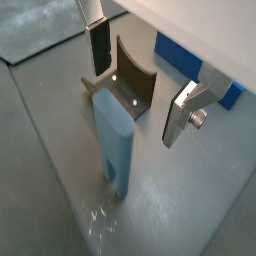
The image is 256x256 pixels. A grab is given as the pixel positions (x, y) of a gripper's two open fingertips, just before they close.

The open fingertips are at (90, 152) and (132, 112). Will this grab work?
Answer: Yes

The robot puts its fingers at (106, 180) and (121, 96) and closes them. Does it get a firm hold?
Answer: Yes

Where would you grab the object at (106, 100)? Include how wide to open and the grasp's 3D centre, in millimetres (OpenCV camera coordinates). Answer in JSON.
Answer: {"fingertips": [[86, 127], [142, 139]], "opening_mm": 67, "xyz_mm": [-13, 5, 181]}

